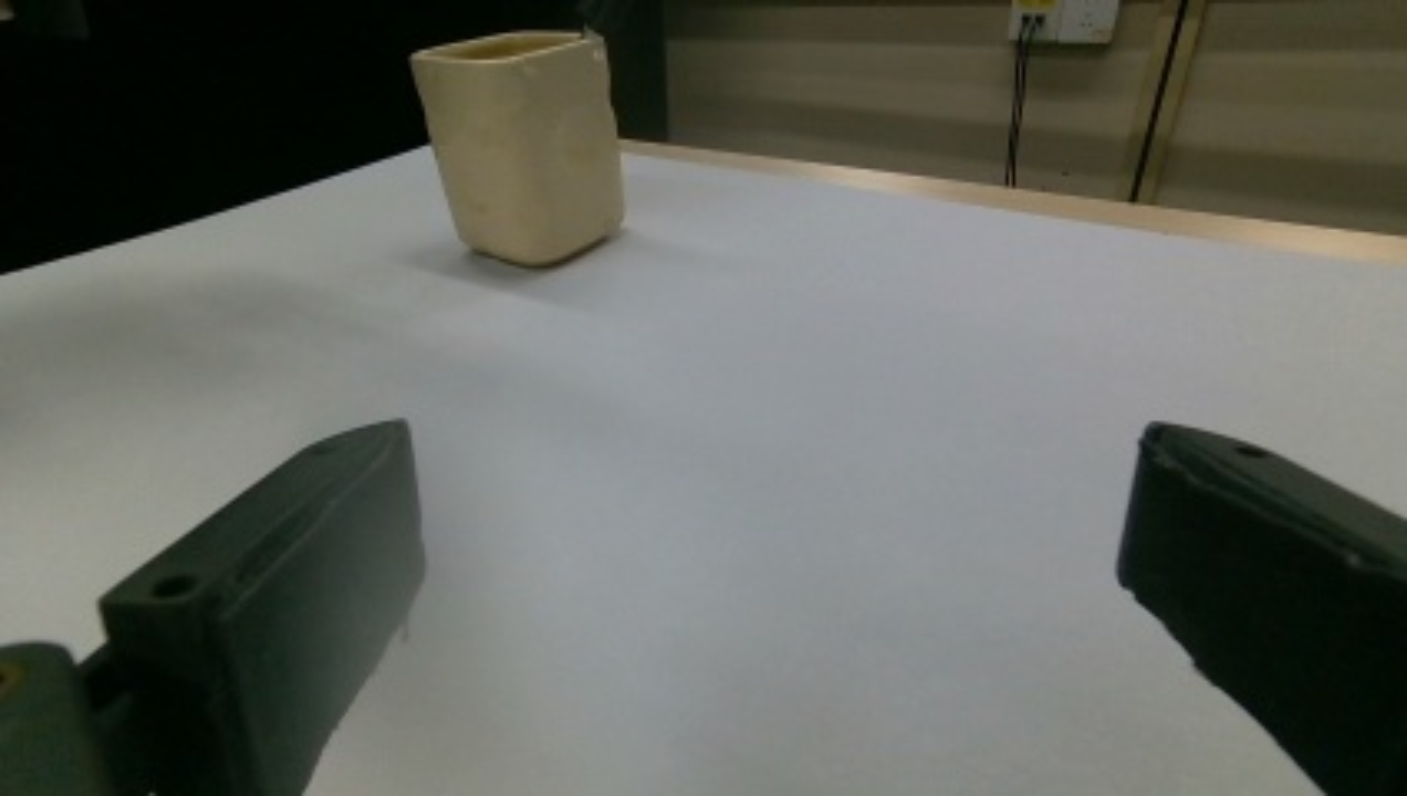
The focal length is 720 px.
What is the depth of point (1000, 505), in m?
0.220
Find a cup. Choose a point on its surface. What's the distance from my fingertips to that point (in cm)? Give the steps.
Where the fingertips would meet: at (759, 439), depth ≈ 11.2 cm
Cup: at (516, 87), depth ≈ 34.2 cm
Forward = object depth − fingertip depth = 34.2 − 11.2 = 23.0 cm
Right of the fingertips ≈ -9.7 cm
Down from the fingertips ≈ -15.4 cm
Straight-line distance = √(forward² + right² + down²) = √(23.0² + (-9.7)² + (-15.4)²) = 29.3 cm
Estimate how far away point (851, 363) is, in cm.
29.4
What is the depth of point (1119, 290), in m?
0.327
